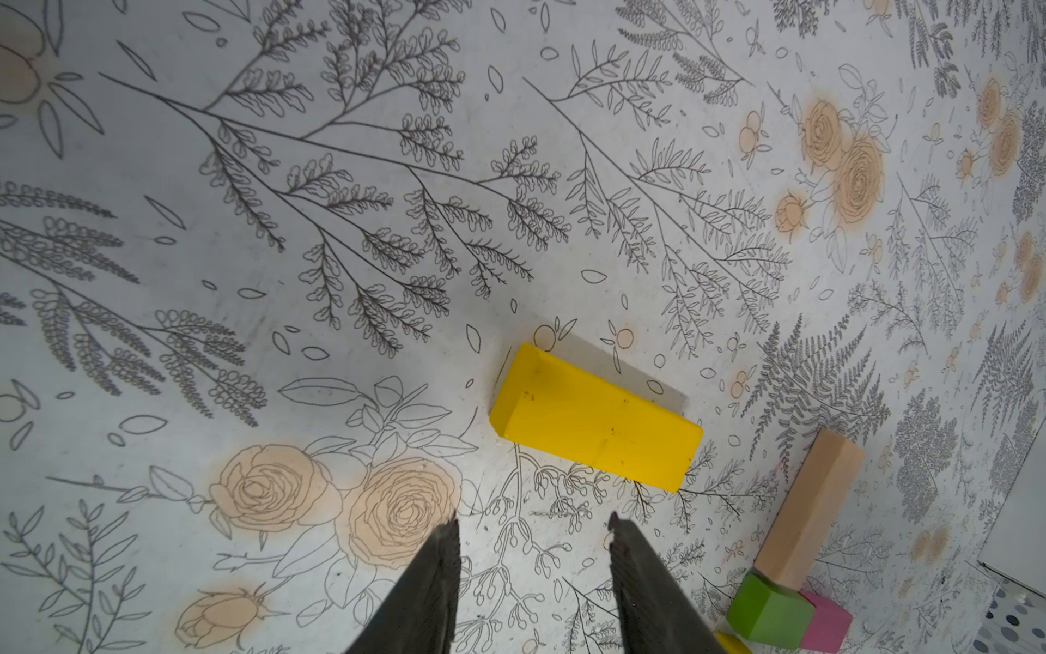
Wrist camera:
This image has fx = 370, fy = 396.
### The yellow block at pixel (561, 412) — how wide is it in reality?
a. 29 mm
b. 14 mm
a

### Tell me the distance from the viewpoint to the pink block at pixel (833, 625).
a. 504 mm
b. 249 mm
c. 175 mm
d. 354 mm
b

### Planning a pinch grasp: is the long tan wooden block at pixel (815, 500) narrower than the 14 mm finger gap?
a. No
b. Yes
a

